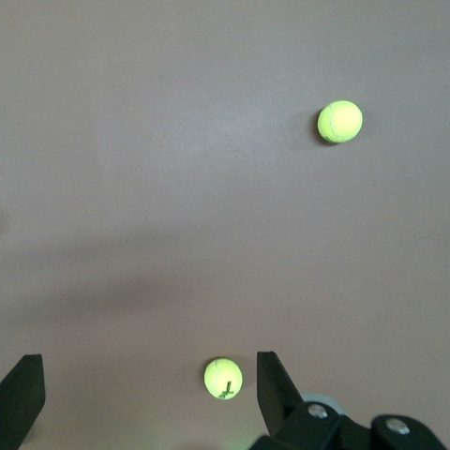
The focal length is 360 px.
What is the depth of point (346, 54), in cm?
60.5
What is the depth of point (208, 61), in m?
0.610
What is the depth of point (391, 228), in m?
0.648
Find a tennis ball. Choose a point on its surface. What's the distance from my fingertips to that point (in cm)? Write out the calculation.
Where the fingertips would meet: pixel (150, 358), depth ≈ 16.4 cm
Tennis ball: pixel (339, 119), depth ≈ 57.2 cm
Ahead = object depth - fingertip depth = 57.2 - 16.4 = 40.8 cm
Right of the fingertips ≈ 27.3 cm
Down from the fingertips ≈ -22.9 cm
Total distance = √(ahead² + right² + down²) = √(40.8² + 27.3² + (-22.9)²) = 54.2 cm
